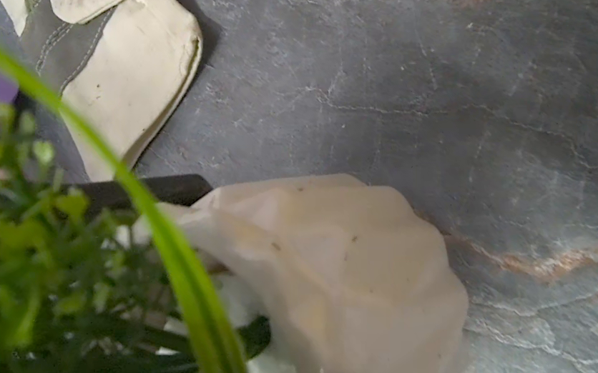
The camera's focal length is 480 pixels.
Please tell me the depth of the spot at x=406, y=133 as seen from the camera. I need it in cm. Return JSON.
=> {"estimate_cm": 21.5}
Please tell me the depth of the spot at x=523, y=114 as seen from the camera. I need it in cm. Return JSON.
=> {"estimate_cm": 18.9}
Please tell me the depth of the spot at x=326, y=131 as seen from the camera. I need it in cm. Return JSON.
=> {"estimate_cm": 23.6}
Please tell me the depth of the spot at x=584, y=319 as seen from the camera. I need it in cm. Return JSON.
=> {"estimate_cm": 17.7}
Please tell me the depth of the spot at x=293, y=59 as seen from the camera. I need it in cm. Return JSON.
=> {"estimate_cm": 24.8}
